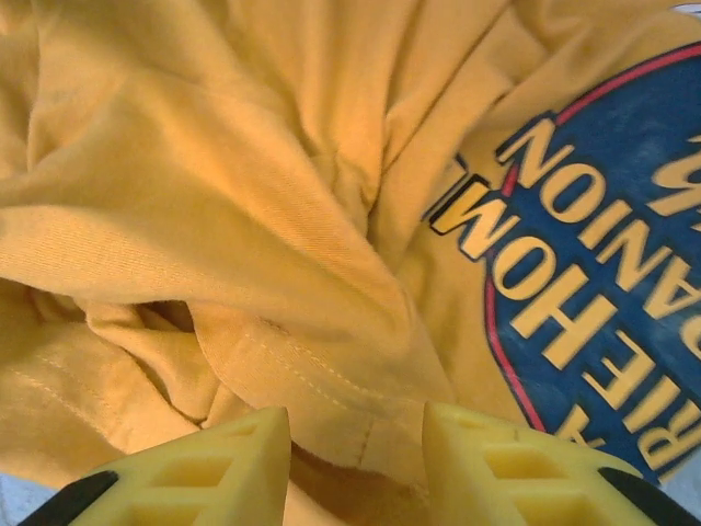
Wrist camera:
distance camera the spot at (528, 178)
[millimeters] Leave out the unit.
148
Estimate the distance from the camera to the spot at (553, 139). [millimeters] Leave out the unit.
147
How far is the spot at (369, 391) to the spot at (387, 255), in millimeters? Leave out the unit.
43
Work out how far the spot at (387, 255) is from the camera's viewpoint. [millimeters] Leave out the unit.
137
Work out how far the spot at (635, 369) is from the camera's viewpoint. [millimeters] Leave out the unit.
134
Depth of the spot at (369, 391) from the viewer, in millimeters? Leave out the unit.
117
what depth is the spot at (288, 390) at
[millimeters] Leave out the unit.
115
